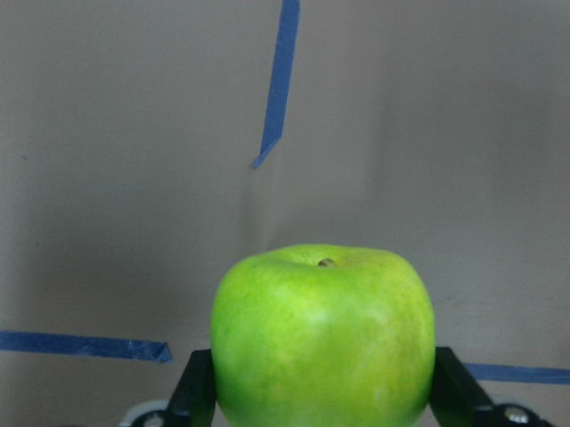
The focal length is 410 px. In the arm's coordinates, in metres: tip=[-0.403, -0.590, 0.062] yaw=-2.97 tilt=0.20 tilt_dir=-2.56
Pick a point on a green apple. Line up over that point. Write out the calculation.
Green apple: at (322, 333)
Where the gripper would land: (319, 363)
Offset right in the picture ≈ -0.006 m
Offset up in the picture ≈ 0.021 m
Picture right, in the arm's axes = (cos(yaw), sin(yaw)) = (cos(-2.97), sin(-2.97)) = (-0.985, -0.171)
Picture up, in the arm's axes = (-sin(yaw), cos(yaw)) = (0.171, -0.985)
Move = offset right × picture right + offset up × picture up = -0.006 × (-0.985, -0.171) + 0.021 × (0.171, -0.985) = (0.010, -0.020) m
Target = tip + move = (-0.403, -0.590) + (0.010, -0.020) = (-0.393, -0.610) m
Length of the move = √(0.010² + (-0.020)²) = 0.022 m
Lined up before moving (within 0.02 m)? 0.022 ≥ 0.02, so no
